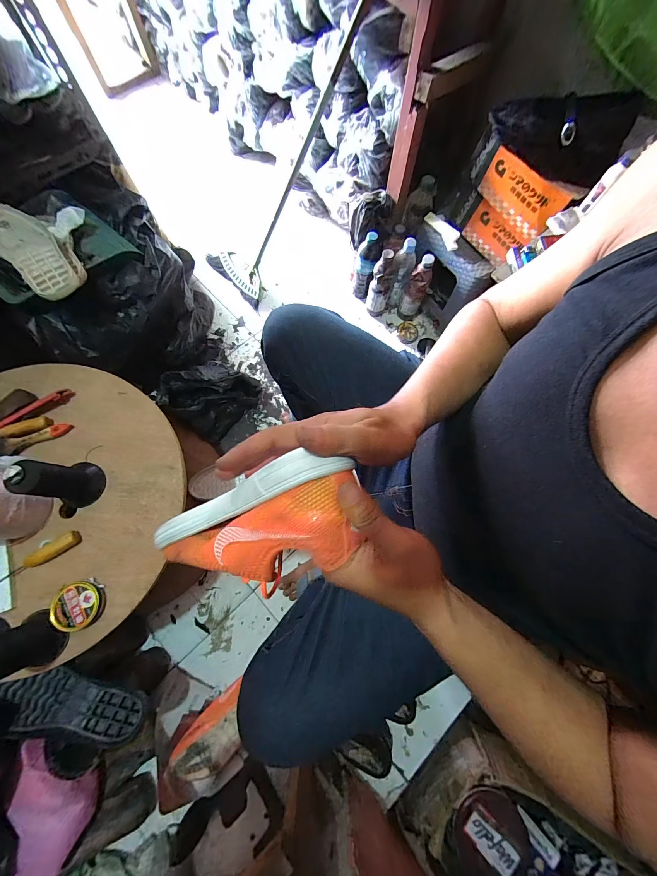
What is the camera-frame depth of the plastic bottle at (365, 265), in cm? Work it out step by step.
Opposite edges: (374, 230), (355, 296)
Physical size across the view ~ 21.7 cm
Apparent size = sqrt((374 - 355)**2 + (296 - 230)**2) = 69 px
Focal length ~ 310 px
Distance from the camera = focal length * physical size / apparent size = 310 * 21.7 / 69 = 97.5 cm
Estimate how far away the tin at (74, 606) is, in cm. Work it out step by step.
Opposite edges: (49, 607), (105, 606)
Physical size across the view ~ 9.0 cm
Apparent size = sqrt((105 - 49)**2 + (607 - 606)**2) = 56 px
Distance from the camera = focal length * physical size / apparent size = 310 * 9.0 / 56 = 49.8 cm
